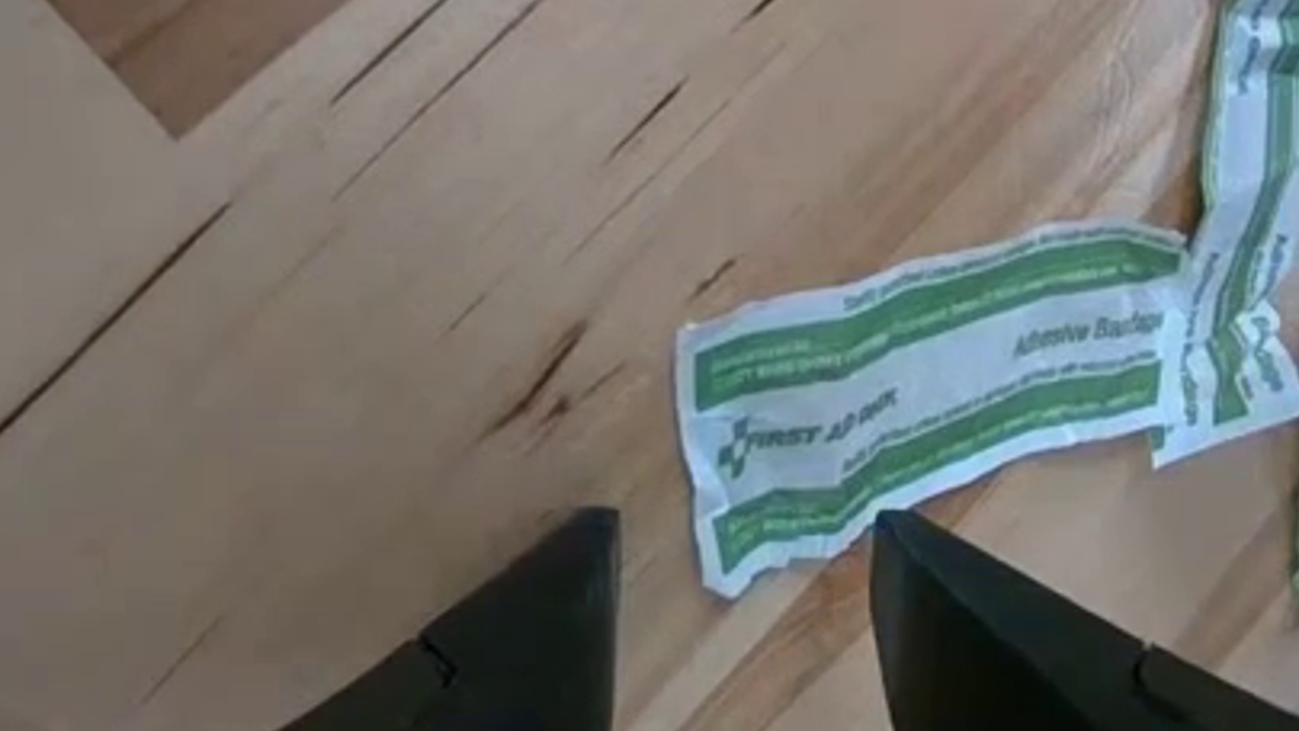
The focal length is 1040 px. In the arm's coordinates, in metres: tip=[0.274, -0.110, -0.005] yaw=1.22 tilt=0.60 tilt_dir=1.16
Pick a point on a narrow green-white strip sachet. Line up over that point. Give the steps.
Narrow green-white strip sachet: at (1284, 36)
Where the gripper would land: (723, 545)
Offset right in the image: about 0.085 m
Offset up in the image: about 0.049 m
Image right, in the arm's axes = (cos(yaw), sin(yaw)) = (cos(1.22), sin(1.22)) = (0.344, 0.939)
Image up, in the arm's axes = (-sin(yaw), cos(yaw)) = (-0.939, 0.344)
Move = offset right * image right + offset up * image up = 0.085 * (0.344, 0.939) + 0.049 * (-0.939, 0.344) = (-0.017, 0.097) m
Goal = tip + move = (0.274, -0.110) + (-0.017, 0.097) = (0.257, -0.013) m
Length of the move = sqrt((-0.017)^2 + 0.097^2) = 0.098 m
Lined up already (within 0.02 m)? 0.098 >= 0.02, so no
